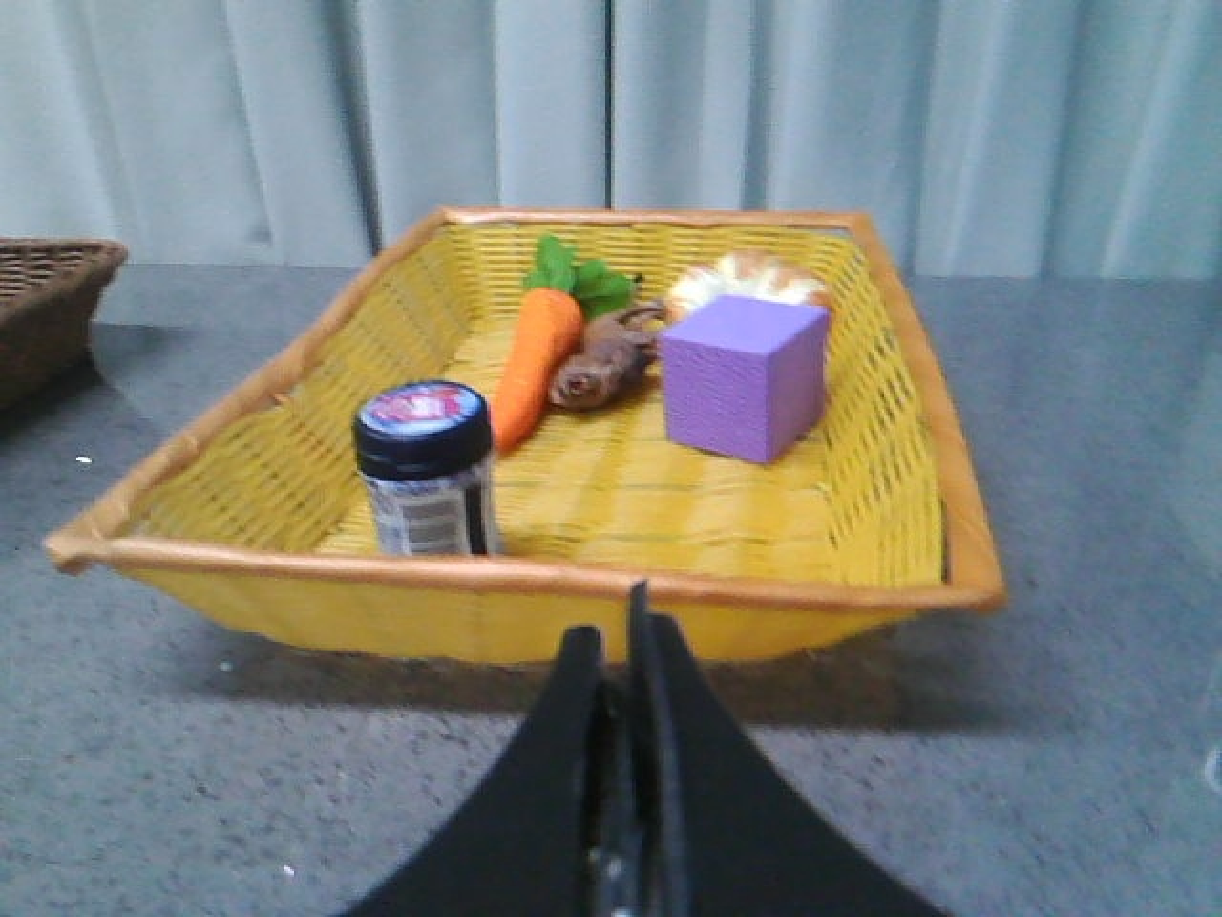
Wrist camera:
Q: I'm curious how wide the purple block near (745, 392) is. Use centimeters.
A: 8.1
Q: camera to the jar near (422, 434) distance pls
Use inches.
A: 12.3
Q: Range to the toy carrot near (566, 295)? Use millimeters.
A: 546
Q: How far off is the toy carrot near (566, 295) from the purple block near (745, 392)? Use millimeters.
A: 157
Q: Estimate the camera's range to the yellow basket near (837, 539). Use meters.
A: 0.379
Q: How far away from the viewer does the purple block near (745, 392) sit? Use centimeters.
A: 43.1
